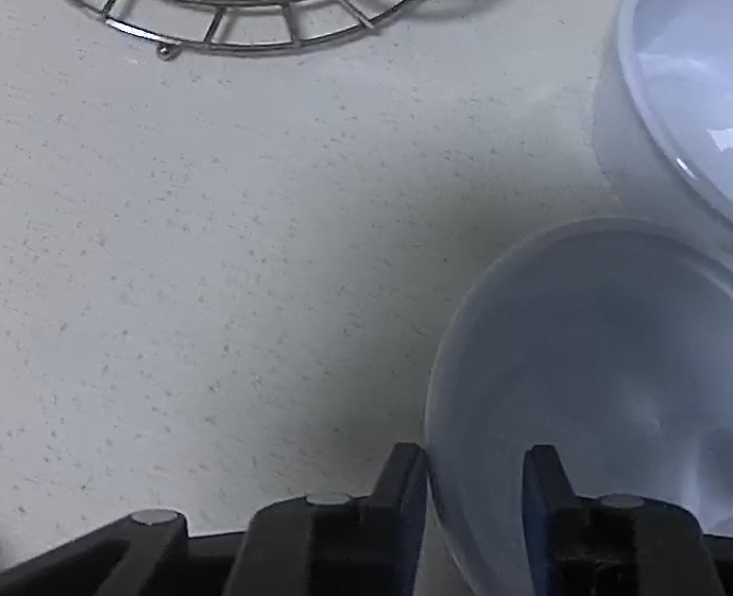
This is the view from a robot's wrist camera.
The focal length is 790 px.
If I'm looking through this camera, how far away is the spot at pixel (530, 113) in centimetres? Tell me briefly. From the lens, the spot at pixel (530, 113) is about 26.3 centimeters away.
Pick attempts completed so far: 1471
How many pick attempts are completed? 1471 pick attempts have been completed so far.
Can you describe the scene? A black gripper is held over a pale, speckled surface. Two rounded, bowl-like containers sit on the right, one cloudy and one glossy and pale. Part of a round metal wire rack shows at the top left.
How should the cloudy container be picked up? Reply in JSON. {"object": "cloudy round container", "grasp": "pinch the rim with one finger inside and one outside", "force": "gentle", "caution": "avoid bumping the neighbouring glossy container"}
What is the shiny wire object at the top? It looks like a round metal wire rack or trivet.
